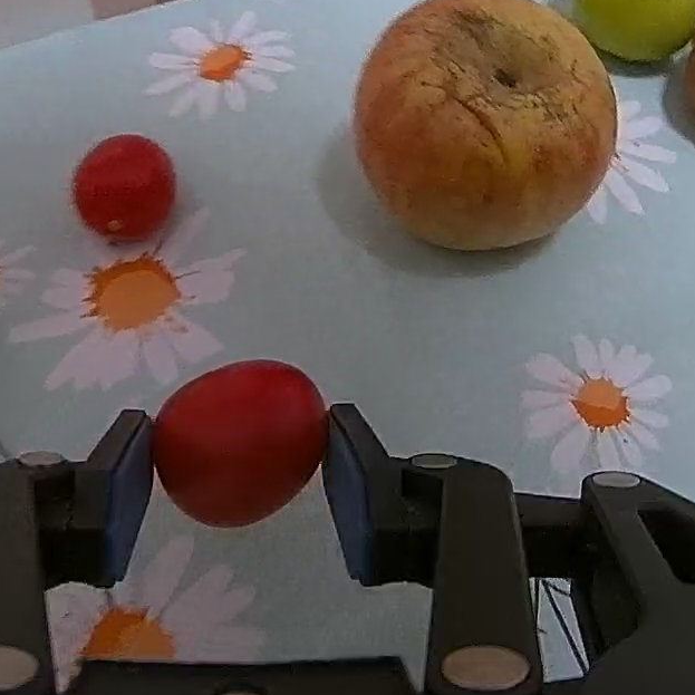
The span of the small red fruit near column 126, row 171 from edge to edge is 3.0 cm.
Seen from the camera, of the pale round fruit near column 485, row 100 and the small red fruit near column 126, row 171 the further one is the small red fruit.
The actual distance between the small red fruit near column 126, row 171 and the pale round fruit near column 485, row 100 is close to 10.5 cm.
